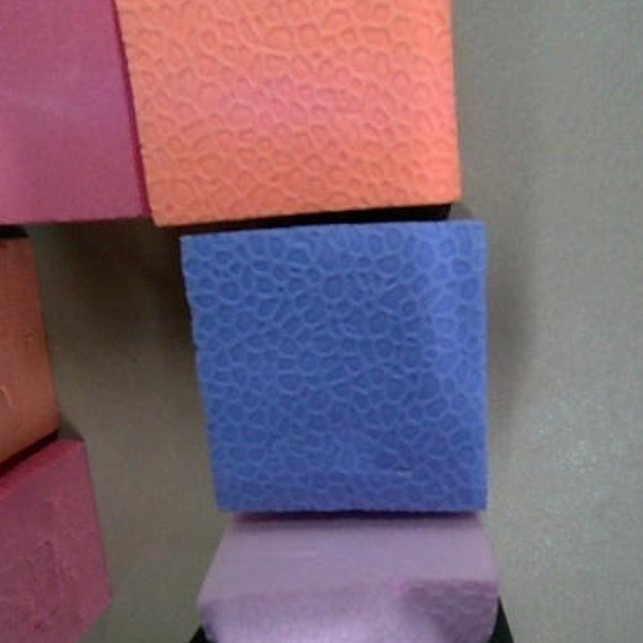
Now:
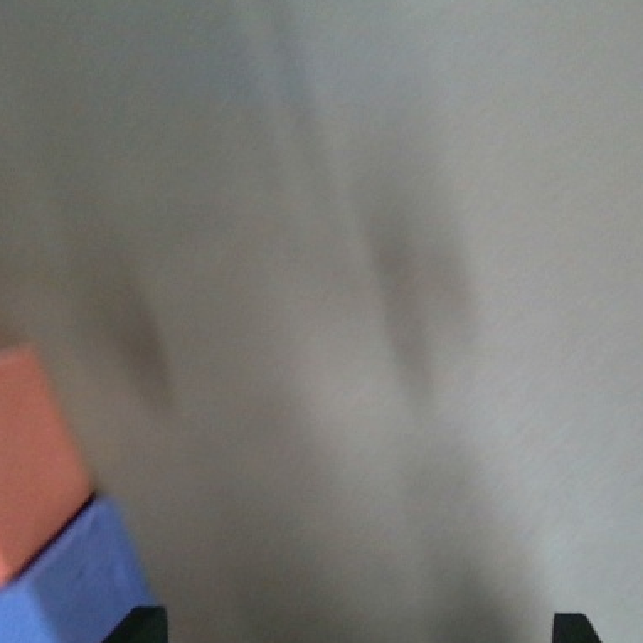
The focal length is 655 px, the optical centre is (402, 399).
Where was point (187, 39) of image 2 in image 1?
out of view
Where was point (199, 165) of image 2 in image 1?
out of view
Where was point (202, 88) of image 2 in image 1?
out of view
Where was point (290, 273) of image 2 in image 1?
out of view
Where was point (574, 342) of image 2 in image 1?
out of view
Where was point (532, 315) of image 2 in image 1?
out of view
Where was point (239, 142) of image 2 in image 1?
out of view
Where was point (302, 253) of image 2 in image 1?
out of view
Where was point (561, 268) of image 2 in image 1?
out of view
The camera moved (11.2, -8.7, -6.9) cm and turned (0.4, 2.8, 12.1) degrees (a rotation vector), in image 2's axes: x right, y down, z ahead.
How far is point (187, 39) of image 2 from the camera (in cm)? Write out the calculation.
Match in image 1: out of view, so can't triangulate
Depth: about 20.4 cm
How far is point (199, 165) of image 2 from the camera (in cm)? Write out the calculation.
Match in image 1: out of view, so can't triangulate
Depth: about 21.4 cm
